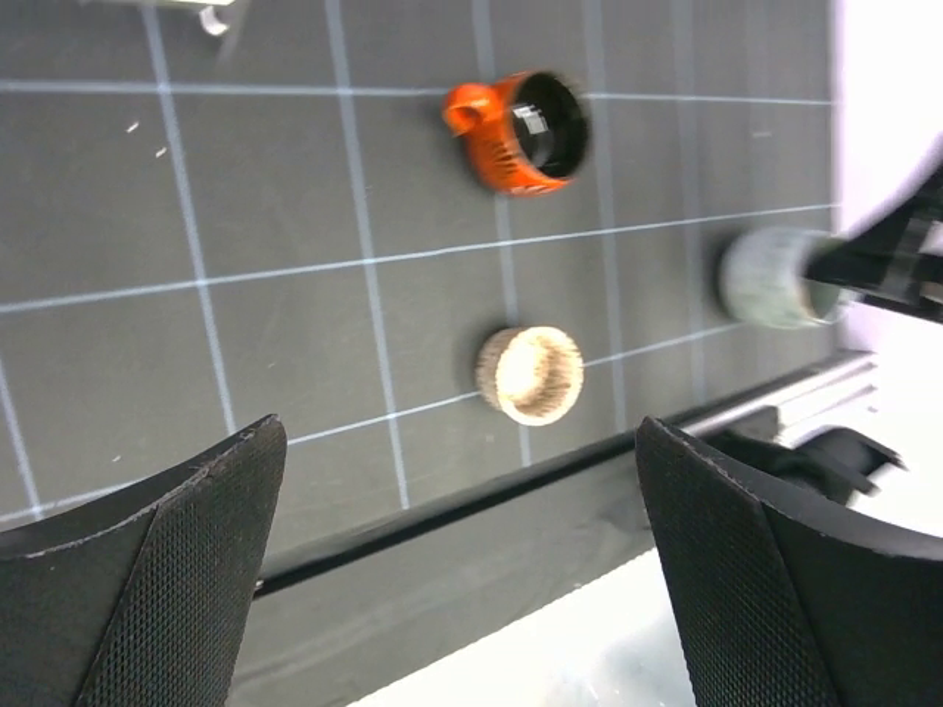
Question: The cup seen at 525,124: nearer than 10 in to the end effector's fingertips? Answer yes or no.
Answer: No

